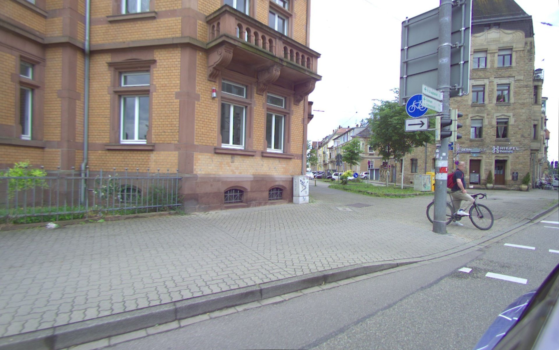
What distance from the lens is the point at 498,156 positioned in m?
29.8

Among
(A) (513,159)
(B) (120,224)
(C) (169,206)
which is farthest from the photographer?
(A) (513,159)

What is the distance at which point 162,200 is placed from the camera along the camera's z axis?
780cm

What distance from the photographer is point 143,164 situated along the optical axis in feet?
27.9

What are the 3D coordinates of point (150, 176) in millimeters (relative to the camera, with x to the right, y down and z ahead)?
(-3611, 132, 8369)

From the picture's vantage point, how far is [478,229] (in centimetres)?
764

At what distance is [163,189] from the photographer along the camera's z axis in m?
7.96

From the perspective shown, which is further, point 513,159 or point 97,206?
point 513,159

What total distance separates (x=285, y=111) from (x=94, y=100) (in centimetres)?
636

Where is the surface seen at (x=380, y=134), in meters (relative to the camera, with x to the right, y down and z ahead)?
(8.04, -2.75, 22.15)

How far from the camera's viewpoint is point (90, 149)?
29.3 ft

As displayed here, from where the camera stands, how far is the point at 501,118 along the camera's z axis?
29718 millimetres

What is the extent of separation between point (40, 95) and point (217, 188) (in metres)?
5.78

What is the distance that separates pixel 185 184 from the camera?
812cm

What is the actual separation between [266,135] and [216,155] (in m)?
4.09

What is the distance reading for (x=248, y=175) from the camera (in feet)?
32.1

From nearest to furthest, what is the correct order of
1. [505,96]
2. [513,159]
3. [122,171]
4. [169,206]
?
[169,206]
[122,171]
[513,159]
[505,96]

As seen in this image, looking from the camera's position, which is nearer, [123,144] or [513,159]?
[123,144]

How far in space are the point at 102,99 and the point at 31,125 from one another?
2.06 metres

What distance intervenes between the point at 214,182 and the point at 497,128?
38909mm

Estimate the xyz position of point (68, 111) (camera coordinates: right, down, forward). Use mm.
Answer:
(-6050, -1693, 8434)

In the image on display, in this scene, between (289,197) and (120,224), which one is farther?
(289,197)

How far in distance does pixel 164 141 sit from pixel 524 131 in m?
35.0
